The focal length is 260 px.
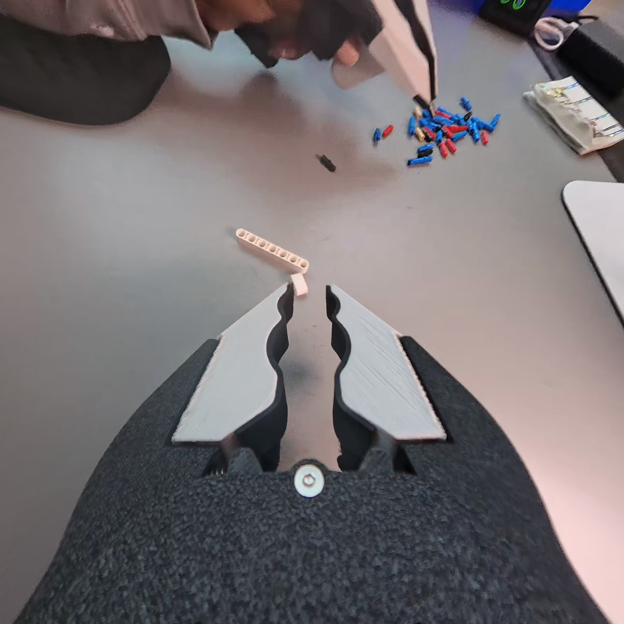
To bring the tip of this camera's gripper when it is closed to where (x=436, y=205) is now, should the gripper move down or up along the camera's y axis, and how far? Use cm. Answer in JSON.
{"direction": "up", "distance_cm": 8.0}

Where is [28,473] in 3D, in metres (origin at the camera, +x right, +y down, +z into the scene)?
(-0.138, 0.078, 0.127)

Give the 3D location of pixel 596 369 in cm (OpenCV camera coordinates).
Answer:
(21.8, 4.4, 20.1)

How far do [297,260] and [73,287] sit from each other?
139 mm

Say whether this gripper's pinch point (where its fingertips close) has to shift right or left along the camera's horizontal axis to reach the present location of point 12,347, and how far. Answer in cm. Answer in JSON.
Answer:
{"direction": "left", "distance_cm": 16.4}

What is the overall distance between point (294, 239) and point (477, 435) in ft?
0.547

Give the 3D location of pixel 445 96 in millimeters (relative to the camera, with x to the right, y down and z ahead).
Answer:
(148, -238, 289)

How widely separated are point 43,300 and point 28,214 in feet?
0.211

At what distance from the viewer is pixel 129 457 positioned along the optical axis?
59 mm

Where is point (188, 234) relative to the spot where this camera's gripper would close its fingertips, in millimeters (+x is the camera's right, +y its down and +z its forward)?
(-87, -40, 31)

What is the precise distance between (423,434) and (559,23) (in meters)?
0.620

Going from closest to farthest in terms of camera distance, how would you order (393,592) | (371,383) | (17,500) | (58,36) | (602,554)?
(393,592), (371,383), (17,500), (602,554), (58,36)

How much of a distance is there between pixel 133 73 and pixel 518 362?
371 millimetres

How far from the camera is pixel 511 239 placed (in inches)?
9.14

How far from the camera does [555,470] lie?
170mm

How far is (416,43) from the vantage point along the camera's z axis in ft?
0.619

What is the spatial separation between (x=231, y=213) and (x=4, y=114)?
179 mm

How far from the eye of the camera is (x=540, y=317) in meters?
0.209

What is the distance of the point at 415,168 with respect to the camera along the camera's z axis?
9.57 inches

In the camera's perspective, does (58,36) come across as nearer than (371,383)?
No

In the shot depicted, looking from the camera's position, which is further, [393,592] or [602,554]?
[602,554]

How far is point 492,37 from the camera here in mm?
351

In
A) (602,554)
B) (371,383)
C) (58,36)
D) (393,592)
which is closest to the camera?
(393,592)

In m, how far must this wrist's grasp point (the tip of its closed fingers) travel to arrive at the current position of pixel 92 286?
0.136

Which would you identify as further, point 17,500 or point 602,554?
point 602,554

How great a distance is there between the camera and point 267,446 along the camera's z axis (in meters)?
0.074

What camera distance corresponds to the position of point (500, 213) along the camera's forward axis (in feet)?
0.792
